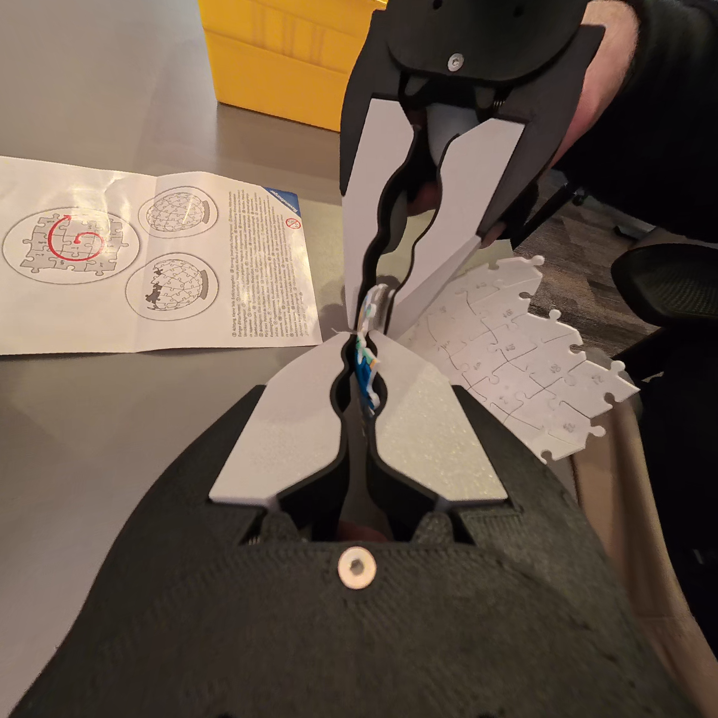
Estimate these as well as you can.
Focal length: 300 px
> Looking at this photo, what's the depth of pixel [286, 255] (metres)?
0.224 meters.
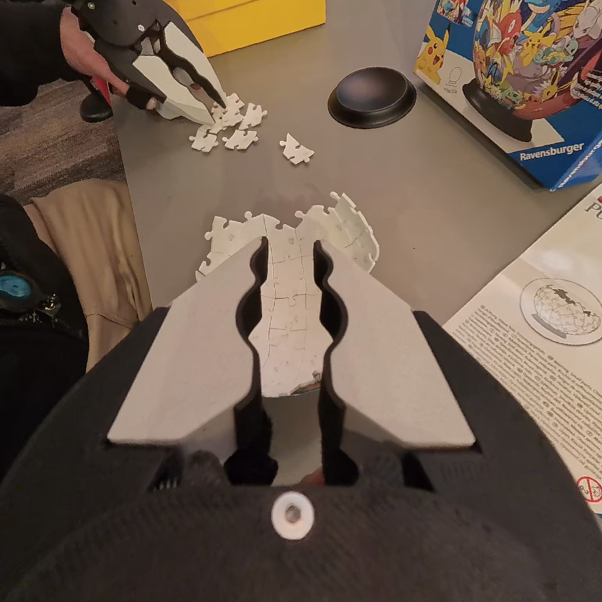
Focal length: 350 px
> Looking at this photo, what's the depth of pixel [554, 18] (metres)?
0.225 meters.
